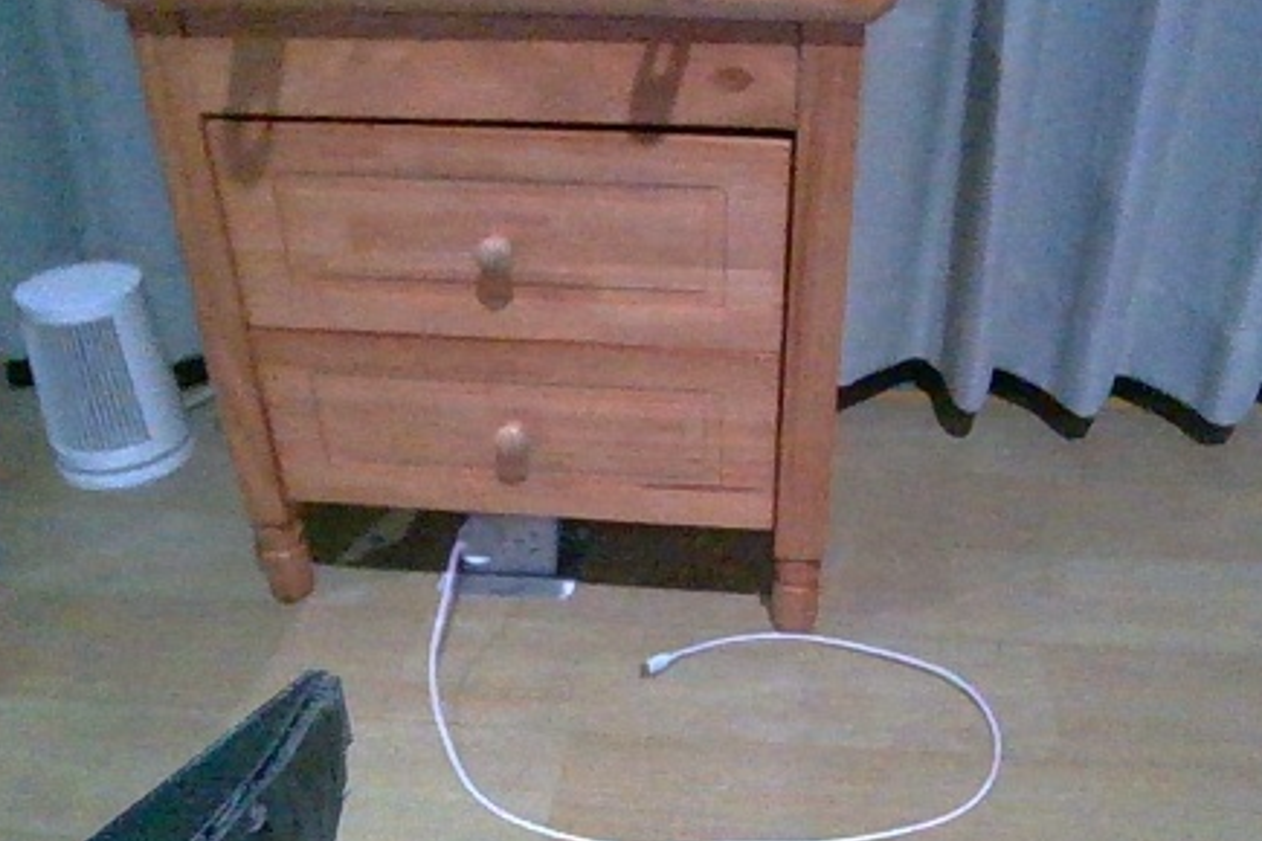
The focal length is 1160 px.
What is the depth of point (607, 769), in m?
0.812
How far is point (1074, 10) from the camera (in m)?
0.947
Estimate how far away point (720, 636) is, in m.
0.933
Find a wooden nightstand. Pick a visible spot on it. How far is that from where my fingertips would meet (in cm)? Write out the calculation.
Where the fingertips would meet: pixel (804, 716), depth ≈ 10.0 cm
Wooden nightstand: pixel (512, 198), depth ≈ 74.3 cm
Forward = object depth - fingertip depth = 74.3 - 10.0 = 64.3 cm
Right of the fingertips ≈ -13.8 cm
Down from the fingertips ≈ -18.9 cm
Straight-line distance = √(forward² + right² + down²) = √(64.3² + (-13.8)² + (-18.9)²) = 68.4 cm
